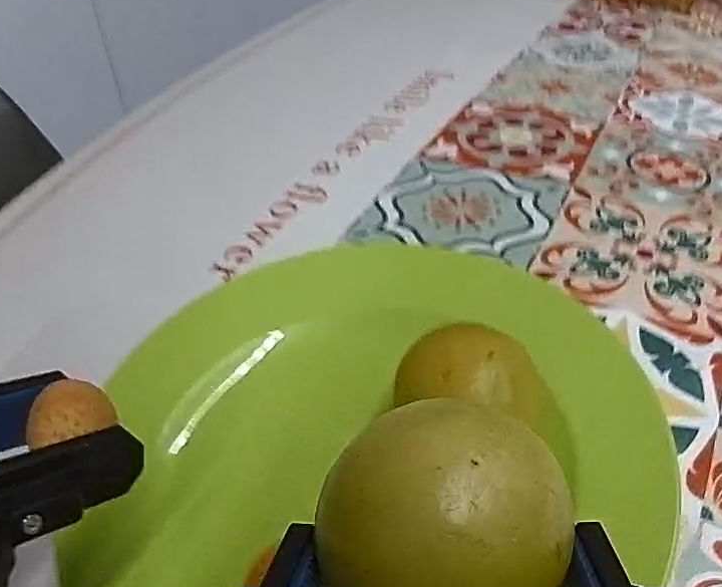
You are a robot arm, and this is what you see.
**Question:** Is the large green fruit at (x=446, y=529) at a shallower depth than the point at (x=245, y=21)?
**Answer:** yes

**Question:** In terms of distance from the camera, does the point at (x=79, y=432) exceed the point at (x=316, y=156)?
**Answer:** no

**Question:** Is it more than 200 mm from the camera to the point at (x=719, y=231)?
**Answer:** yes

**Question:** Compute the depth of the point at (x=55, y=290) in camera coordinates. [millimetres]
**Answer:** 334

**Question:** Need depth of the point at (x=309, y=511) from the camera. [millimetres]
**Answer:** 202

